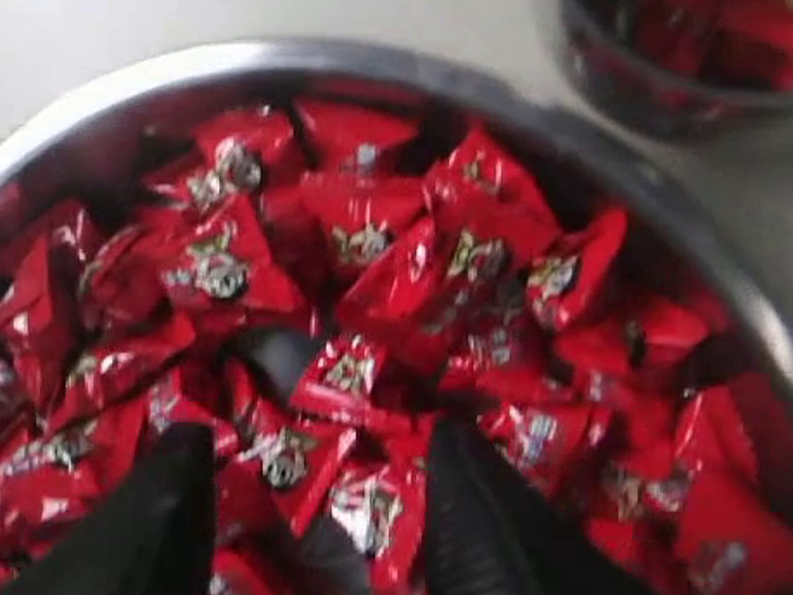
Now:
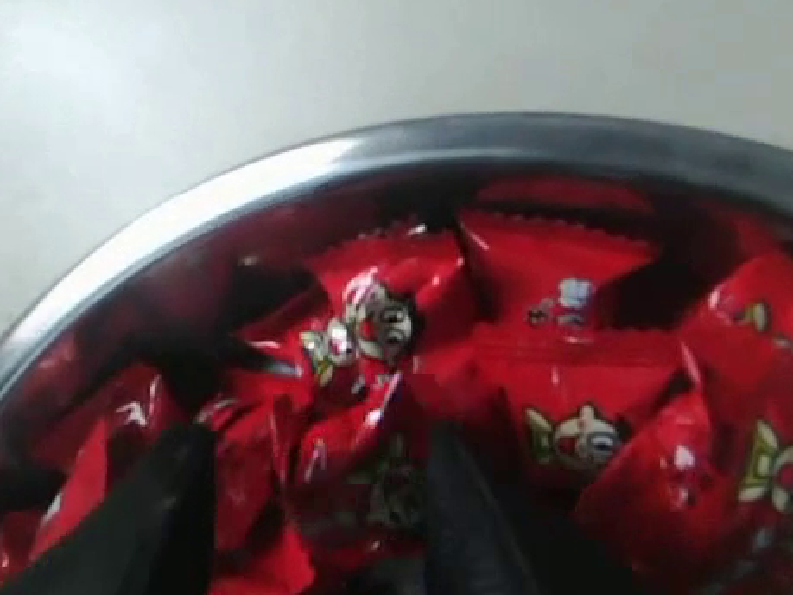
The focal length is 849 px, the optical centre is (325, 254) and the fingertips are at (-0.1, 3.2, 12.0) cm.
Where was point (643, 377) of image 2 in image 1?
[404, 206]
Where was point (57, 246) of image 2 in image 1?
out of view
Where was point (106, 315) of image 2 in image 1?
[41, 168]
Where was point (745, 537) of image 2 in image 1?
[449, 297]
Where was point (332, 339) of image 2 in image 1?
[209, 184]
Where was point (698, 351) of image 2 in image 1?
[435, 191]
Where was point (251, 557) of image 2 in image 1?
[150, 326]
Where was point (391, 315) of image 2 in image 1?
[247, 167]
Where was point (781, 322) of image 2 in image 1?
[486, 174]
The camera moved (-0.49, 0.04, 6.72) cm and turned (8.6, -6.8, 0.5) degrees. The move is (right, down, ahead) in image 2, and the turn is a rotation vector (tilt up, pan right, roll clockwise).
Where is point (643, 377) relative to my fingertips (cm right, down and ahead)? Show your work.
In image 1: (404, 206)
Lens distortion: small
Without the rotation = (404, 206) rotated by (-8.6, 6.8, -0.5) degrees = (508, 333)
Disparity in x = 508 - 643 = -135 px
Pixels from centre = 508 - 325 = 183 px
Depth = (focal length · move right - pixels from centre · move ahead) / disparity = (849 · (-0.49) - 183 · 6.72) / (-135) = (-416.01 - 1229.76) / (-135) = -1645.77 / (-135) = 12.2 cm
Right of the camera = (x - centre x) · depth / focal length = (643 - 325) · 12.2 / 849 = 4.6 cm
Down from the camera = (y - centre y) · depth / focal length = (377 - 254) · 12.2 / 849 = 1.8 cm
From the fingertips = (right, down, depth) - fingertips = (4.6, 1.8, 12.2) - (-0.1, 3.2, 12.0) = (4.7, -1.4, 0.2) cm
Between the fingers? maybe
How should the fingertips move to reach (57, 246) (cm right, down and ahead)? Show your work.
In image 1: out of view, so can't triangulate
Estimated depth ≈ 19.5 cm
Right of the camera = (x - centre x) · depth / focal length = (57 - 325) · 19.5 / 849 = -6.2 cm
Down from the camera = (y - centre y) · depth / focal length = (246 - 254) · 19.5 / 849 = -0.2 cm
From the fingertips = (right, down, depth) - fingertips = (-6.2, -0.2, 19.5) - (-0.1, 3.2, 12.0) = (-6.1, -3.4, 7.5) cm
Between the fingers? no
